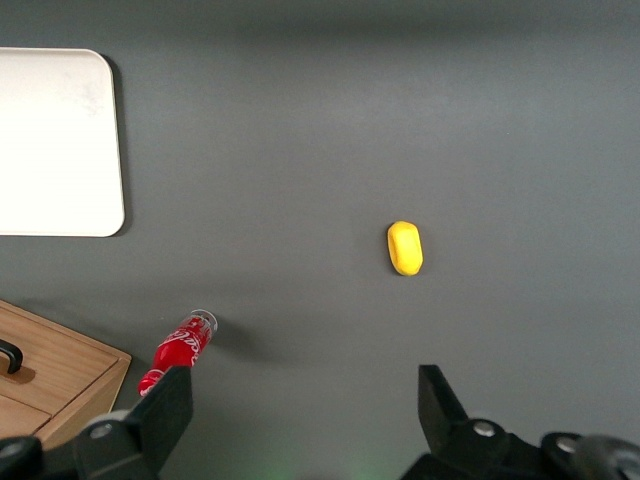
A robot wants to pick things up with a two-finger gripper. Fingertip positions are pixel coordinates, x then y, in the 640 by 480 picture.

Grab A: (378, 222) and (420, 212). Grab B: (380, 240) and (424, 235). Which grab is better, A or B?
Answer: B

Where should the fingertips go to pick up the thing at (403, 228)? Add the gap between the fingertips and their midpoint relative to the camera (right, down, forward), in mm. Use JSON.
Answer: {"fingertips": [[382, 250], [424, 243]], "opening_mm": 63, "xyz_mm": [117, 10, 577]}

